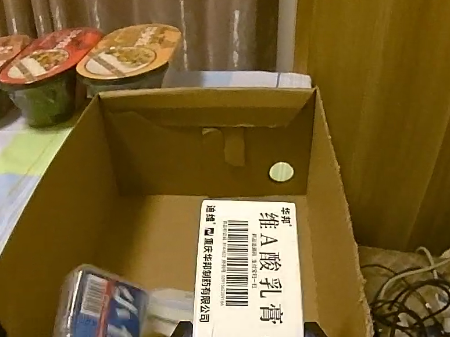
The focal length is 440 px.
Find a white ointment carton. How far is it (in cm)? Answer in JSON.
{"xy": [250, 291], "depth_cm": 14.1}
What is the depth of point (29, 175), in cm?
50.9
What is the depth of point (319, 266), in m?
0.370
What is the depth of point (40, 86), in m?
0.522
